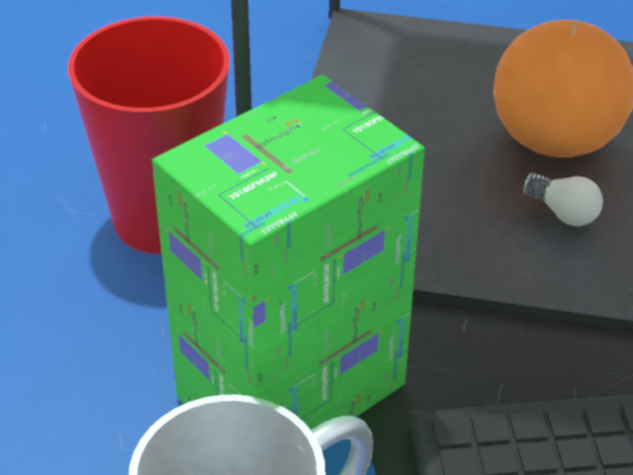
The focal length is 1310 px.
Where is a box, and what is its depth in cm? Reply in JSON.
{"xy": [292, 254], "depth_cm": 54.6}
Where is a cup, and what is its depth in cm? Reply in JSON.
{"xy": [139, 136], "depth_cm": 67.5}
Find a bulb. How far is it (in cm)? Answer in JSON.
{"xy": [567, 197], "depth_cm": 74.0}
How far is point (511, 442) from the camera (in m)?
0.635
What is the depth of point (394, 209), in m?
0.579
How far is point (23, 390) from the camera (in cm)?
67.6
